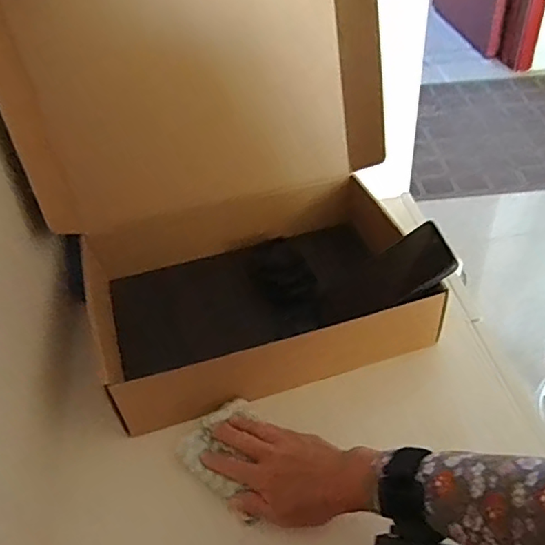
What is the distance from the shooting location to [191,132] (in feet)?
2.412

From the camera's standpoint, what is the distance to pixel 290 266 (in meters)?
0.716

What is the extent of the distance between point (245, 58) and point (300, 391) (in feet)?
1.332

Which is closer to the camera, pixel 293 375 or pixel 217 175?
pixel 293 375

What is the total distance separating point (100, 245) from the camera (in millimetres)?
706

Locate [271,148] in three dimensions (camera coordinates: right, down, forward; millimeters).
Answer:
(2, -156, 761)

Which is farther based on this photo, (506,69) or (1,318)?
(506,69)

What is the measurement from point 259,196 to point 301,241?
8.7 centimetres

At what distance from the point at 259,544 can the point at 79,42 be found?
21.96 inches

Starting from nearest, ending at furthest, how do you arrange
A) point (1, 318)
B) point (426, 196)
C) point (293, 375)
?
1. point (1, 318)
2. point (293, 375)
3. point (426, 196)

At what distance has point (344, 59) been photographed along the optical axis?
69.0cm

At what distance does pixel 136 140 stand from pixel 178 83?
83 mm

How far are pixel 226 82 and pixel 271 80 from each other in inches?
2.15

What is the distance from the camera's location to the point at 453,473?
1.168 ft

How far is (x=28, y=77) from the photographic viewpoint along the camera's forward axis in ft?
2.079

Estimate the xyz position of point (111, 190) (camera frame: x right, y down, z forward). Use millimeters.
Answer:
(-190, -92, 709)

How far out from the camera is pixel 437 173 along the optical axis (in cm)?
171.8

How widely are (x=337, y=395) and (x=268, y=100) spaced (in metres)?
0.387

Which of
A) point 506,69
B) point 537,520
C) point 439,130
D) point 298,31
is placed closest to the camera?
point 537,520

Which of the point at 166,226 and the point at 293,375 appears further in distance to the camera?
the point at 166,226

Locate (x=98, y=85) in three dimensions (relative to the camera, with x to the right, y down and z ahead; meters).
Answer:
(-0.189, -0.201, 0.677)

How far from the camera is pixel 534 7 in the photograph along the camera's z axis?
228.6 cm

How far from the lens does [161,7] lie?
676mm
